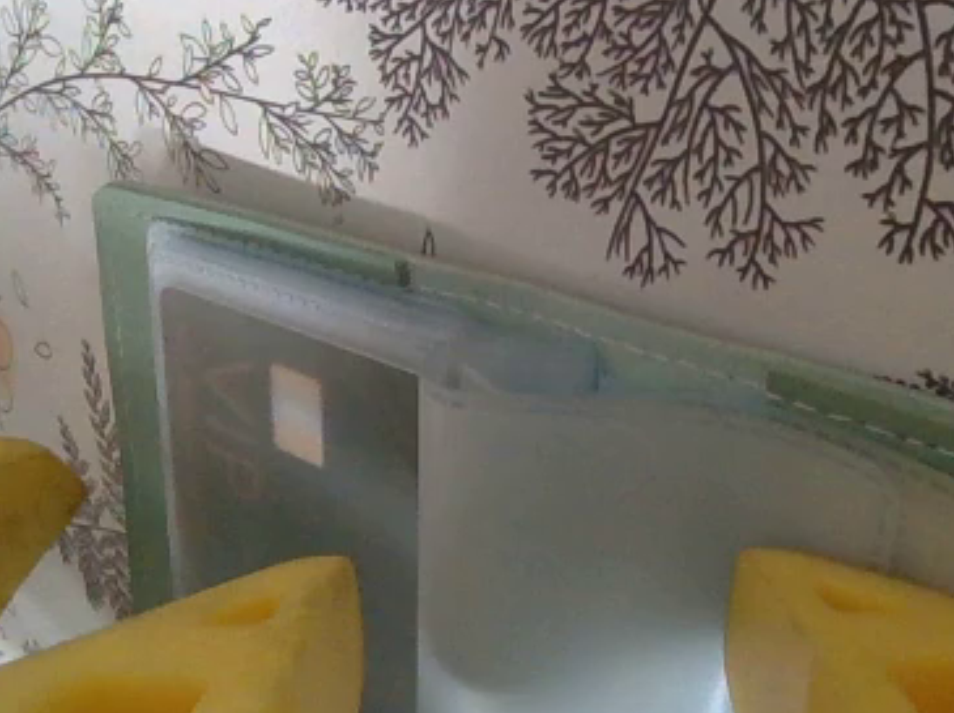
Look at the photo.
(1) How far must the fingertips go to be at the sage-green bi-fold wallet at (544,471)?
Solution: Approx. 1.2 cm
